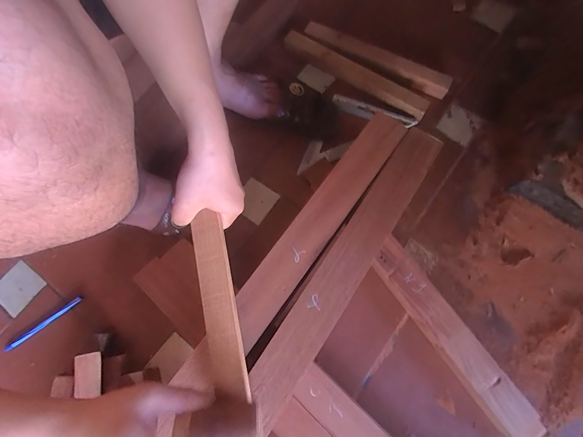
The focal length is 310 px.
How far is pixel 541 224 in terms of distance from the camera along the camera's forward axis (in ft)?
1.786

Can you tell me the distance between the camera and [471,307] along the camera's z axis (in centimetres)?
52.6

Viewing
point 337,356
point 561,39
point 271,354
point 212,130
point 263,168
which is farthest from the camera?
point 561,39

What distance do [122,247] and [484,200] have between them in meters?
0.685

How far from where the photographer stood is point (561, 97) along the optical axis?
0.647 meters

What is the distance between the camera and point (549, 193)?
0.514 meters

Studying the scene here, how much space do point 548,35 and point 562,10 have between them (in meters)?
0.067

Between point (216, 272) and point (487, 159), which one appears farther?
point (487, 159)

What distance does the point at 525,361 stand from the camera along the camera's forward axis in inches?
19.55

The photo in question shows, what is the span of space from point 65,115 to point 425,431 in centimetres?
59.3

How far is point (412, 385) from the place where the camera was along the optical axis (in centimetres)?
49.7

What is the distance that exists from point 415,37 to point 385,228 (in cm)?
60.6

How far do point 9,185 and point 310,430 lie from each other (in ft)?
1.531

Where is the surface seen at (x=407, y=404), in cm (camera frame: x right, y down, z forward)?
(18.5, 29.8, 48.9)

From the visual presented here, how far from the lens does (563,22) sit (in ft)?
2.223

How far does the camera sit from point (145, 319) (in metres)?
0.547

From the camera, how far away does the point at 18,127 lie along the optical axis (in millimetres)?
121

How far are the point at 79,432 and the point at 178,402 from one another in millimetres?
75

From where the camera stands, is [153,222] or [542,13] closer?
[153,222]

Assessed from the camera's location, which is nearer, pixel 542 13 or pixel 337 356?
pixel 337 356

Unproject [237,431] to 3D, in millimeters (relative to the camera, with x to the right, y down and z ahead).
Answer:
(-47, 185, 266)

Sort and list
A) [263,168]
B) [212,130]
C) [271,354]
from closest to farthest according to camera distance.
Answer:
[212,130], [271,354], [263,168]

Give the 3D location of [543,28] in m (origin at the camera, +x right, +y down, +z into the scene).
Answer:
(0.558, -0.419, 0.677)
